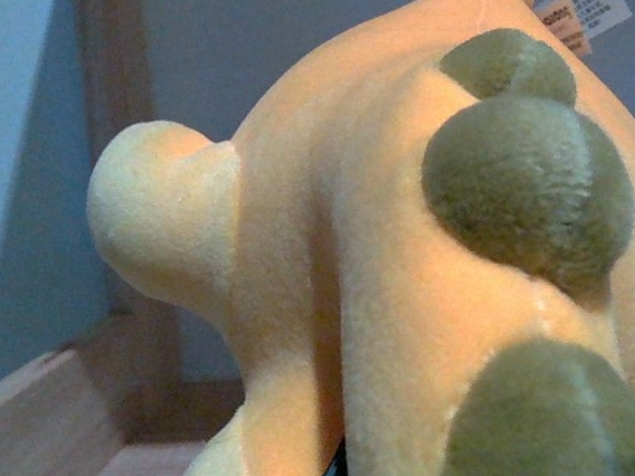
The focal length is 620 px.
**Question:** how far the orange-yellow plush toy near (435, 265) from the point at (45, 357)
Answer in cm.
**Answer:** 33.1

**Question:** how far the point at (157, 202) from the point at (339, 462)
Answer in cm.
**Answer:** 8.5

**Question:** how far the point at (267, 189) from the point at (112, 180)
Answer in cm.
**Answer:** 4.4

**Question:** how far the point at (357, 241) from the point at (95, 73)
Answer in cm.
**Answer:** 39.2

**Question:** Depth check: is the orange-yellow plush toy near (435, 265) in front of the point at (95, 73) from the camera's point of view?
**Answer:** Yes.

**Question:** the point at (357, 241) further from lens than the point at (45, 357)
**Answer:** No.

